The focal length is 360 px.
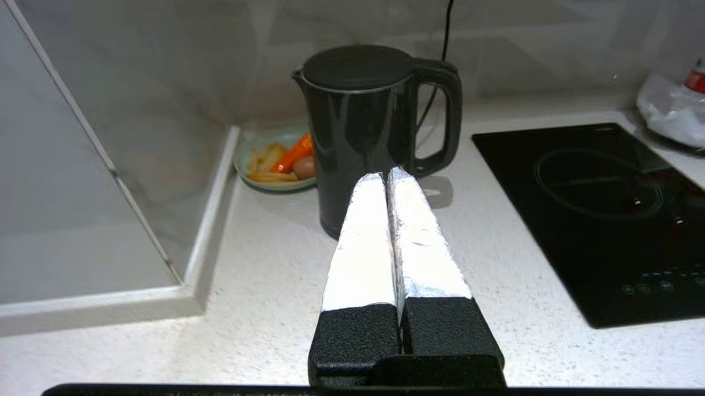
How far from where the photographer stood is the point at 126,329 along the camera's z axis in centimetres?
44.1

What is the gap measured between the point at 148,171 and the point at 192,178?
0.383ft

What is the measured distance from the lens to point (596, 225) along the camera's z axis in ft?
1.72

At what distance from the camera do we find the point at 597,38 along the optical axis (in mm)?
685

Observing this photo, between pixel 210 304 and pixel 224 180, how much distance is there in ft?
0.71

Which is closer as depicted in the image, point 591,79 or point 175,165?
point 175,165

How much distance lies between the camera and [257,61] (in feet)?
2.18

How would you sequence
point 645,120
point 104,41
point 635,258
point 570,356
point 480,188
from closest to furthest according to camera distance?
point 104,41, point 570,356, point 635,258, point 480,188, point 645,120

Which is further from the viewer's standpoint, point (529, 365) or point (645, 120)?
point (645, 120)

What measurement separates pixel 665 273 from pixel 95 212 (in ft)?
2.20

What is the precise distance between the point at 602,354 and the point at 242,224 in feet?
1.65

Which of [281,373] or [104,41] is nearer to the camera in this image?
[104,41]

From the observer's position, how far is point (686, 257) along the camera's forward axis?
47.6 cm

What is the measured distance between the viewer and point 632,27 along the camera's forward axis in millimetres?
678

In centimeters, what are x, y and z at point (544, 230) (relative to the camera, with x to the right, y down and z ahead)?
(28.1, 3.9, 52.4)

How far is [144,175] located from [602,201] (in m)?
0.64

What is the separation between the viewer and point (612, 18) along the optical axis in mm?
662

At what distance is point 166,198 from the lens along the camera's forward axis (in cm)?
41.6

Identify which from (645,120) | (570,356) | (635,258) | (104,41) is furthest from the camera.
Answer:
(645,120)

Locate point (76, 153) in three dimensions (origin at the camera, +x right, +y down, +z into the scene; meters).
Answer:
(-0.239, -0.043, 0.306)

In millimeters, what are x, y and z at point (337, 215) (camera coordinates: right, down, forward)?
(-21, 17, 498)

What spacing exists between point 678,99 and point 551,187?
0.35 metres

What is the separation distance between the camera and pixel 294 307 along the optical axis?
453 millimetres
